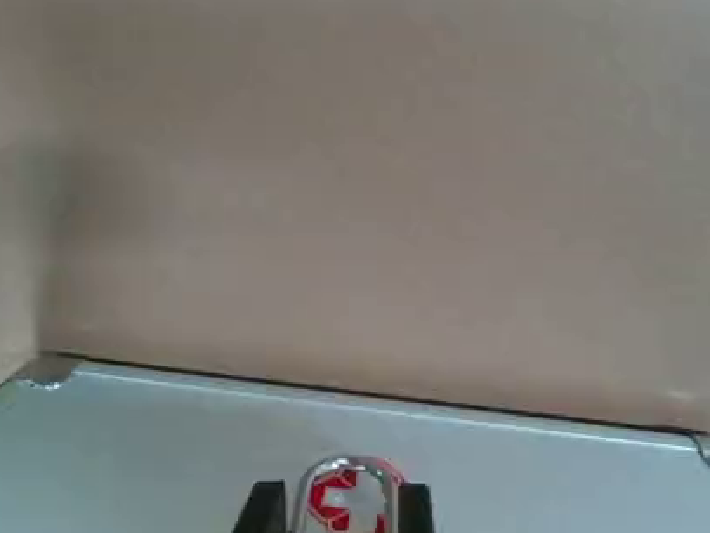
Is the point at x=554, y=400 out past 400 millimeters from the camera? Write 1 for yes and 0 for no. 0
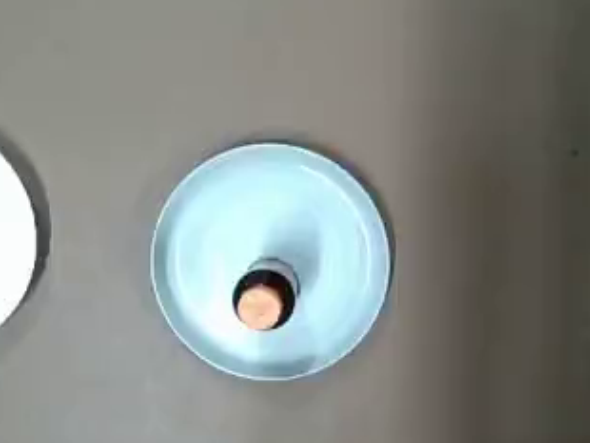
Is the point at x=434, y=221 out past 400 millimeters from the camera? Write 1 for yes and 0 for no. 1
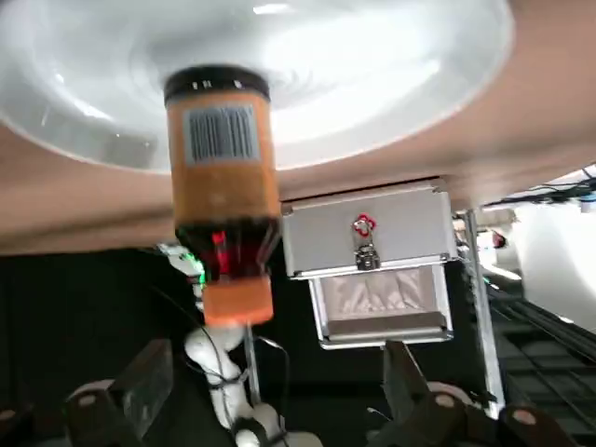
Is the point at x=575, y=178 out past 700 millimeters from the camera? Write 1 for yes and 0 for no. 1
